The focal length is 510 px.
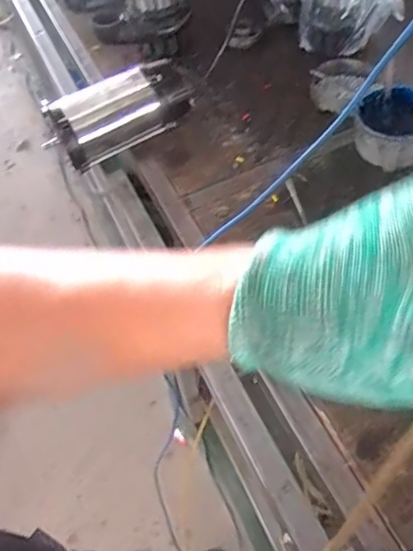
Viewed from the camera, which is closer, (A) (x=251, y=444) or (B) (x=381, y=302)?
(B) (x=381, y=302)

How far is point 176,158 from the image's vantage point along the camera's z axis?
101.4 centimetres

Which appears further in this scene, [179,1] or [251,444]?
[179,1]

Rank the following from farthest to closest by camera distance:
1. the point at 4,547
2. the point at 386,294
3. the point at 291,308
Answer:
the point at 4,547, the point at 291,308, the point at 386,294

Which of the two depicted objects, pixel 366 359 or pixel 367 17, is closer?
pixel 366 359

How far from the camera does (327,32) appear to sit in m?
1.06

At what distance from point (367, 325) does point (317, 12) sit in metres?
1.06

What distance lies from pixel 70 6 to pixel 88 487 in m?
1.29

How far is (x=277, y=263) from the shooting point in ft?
0.65

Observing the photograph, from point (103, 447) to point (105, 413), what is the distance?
0.298ft

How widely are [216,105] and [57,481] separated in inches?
43.63

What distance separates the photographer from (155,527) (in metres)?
1.41

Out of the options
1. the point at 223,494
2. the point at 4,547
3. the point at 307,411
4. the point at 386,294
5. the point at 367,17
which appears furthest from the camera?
the point at 223,494

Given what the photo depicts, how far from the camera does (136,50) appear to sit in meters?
1.14

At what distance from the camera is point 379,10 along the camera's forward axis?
3.542ft

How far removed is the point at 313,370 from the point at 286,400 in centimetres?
50.9

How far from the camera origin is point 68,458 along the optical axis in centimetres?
151.5

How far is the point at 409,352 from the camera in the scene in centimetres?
16.4

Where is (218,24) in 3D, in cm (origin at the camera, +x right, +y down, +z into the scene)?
(2.7, -60.2, 118.6)

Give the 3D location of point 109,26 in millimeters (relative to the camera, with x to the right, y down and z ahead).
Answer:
(-217, -554, 1111)

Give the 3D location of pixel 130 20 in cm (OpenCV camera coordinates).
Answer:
(-16.9, -56.7, 110.7)

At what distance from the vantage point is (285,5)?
1.17 meters

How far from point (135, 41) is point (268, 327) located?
108.6cm
